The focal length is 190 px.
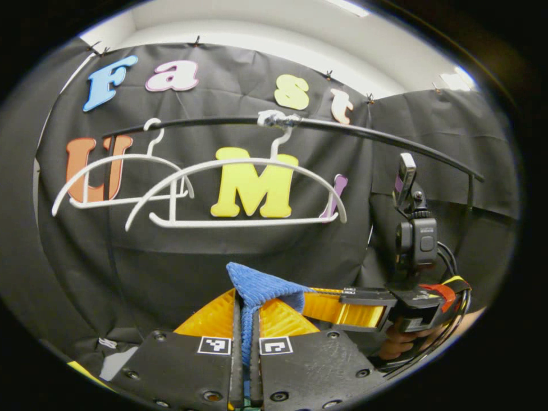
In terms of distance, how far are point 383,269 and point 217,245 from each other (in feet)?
3.114

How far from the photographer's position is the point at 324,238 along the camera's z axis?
2.864 ft

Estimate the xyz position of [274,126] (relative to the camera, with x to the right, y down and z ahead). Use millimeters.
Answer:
(5, -131, 245)

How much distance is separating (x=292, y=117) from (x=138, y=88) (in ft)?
2.218

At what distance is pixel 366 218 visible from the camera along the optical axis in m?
0.882

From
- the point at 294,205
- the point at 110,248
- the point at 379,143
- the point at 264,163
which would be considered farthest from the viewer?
the point at 379,143

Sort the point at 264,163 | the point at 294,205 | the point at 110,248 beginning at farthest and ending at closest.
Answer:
the point at 294,205
the point at 110,248
the point at 264,163

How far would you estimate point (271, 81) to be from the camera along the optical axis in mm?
659

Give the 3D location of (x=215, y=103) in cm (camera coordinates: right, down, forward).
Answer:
(-20.9, -45.5, 57.7)

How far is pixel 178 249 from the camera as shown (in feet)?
1.908

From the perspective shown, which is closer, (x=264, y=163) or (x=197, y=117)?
(x=264, y=163)

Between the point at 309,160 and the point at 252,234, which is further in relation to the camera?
the point at 309,160

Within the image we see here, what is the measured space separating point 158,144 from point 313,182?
65.7 cm

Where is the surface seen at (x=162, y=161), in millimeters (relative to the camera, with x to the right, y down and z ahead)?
(-227, -106, 316)

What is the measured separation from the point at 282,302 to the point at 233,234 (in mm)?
581

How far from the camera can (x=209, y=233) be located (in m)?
0.627

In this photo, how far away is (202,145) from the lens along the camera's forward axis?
586 millimetres

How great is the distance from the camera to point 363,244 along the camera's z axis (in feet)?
2.963

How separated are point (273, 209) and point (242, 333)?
0.658 meters

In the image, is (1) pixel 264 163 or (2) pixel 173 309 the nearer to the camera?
(1) pixel 264 163

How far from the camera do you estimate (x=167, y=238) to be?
1.828 feet

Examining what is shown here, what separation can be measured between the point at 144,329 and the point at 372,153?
1624 mm

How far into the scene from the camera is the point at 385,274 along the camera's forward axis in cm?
87.5
